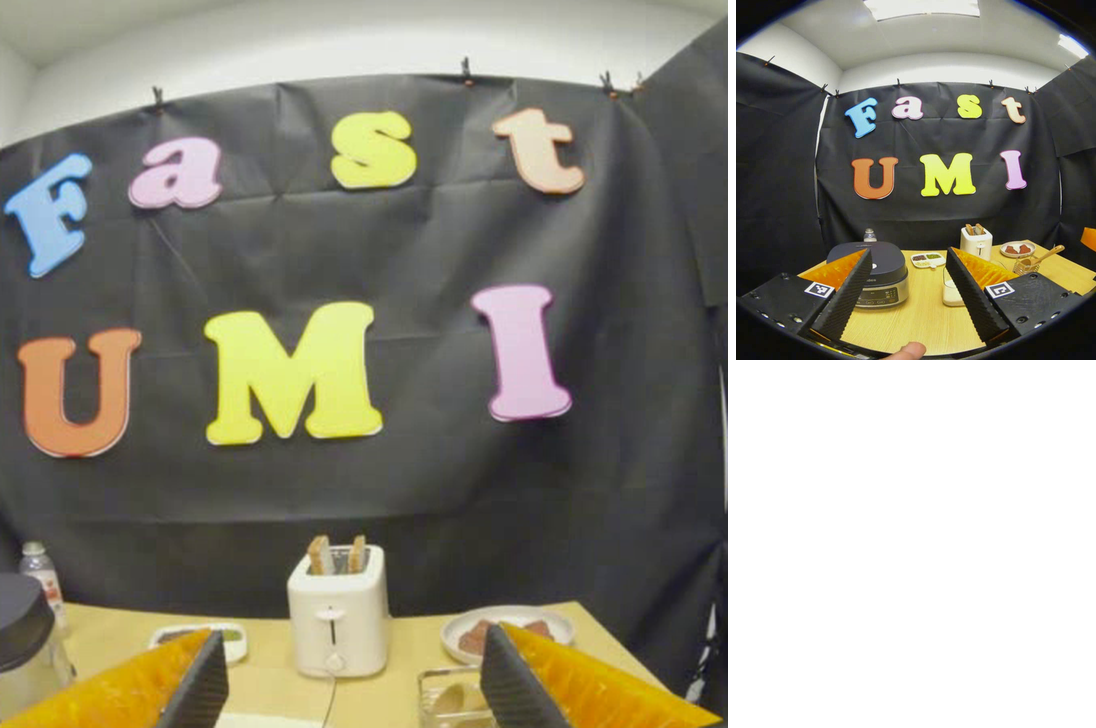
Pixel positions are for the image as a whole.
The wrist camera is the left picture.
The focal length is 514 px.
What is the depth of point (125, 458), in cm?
100.6
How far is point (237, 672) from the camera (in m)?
0.66
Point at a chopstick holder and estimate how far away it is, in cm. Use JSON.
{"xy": [458, 722], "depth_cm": 38.9}
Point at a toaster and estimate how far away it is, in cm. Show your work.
Location: (338, 612)
Edges: (288, 609), (389, 609)
Apparent size = 389 - 288 = 101 px
Real size ≈ 13.3 cm
Distance = focal length * real size / apparent size = 514 * 13.3 / 101 = 67.7 cm
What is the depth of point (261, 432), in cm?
102.1
